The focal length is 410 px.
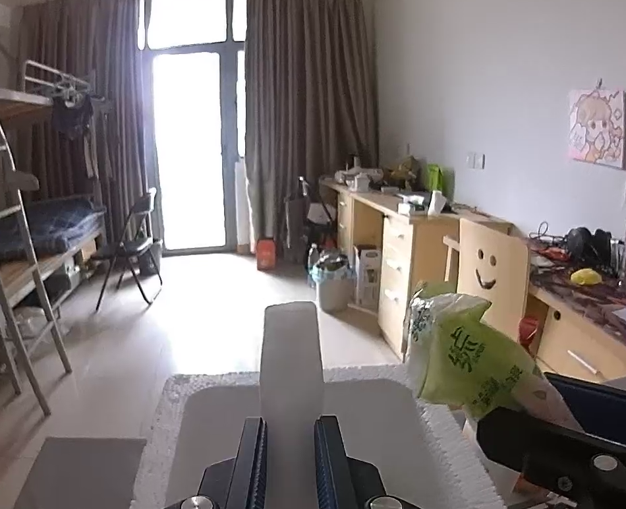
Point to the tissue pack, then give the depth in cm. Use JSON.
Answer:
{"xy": [464, 360], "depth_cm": 12.1}

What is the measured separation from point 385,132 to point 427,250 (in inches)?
79.60

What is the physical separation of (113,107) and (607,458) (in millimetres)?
3776

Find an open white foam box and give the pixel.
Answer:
(379,431)

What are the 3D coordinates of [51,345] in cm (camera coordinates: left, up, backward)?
(156.3, -48.6, -202.2)

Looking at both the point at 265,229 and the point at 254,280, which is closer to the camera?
the point at 254,280

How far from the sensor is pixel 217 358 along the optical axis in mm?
2004

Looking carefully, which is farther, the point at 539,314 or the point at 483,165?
the point at 483,165

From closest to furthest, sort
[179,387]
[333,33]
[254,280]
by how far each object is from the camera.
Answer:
[179,387]
[254,280]
[333,33]

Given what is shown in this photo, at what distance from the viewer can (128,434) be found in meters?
1.383

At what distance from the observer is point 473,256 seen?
4.007 ft

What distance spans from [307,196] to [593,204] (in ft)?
7.369

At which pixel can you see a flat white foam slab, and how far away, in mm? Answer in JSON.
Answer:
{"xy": [291, 360], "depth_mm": 146}

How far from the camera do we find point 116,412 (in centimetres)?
150.4

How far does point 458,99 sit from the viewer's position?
7.452 ft

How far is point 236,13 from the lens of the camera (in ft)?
10.884

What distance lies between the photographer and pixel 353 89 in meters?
3.542

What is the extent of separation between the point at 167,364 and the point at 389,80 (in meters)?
2.850

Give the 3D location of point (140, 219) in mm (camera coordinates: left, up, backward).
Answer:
(1328, 303, -2952)

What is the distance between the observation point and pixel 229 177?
3.707m
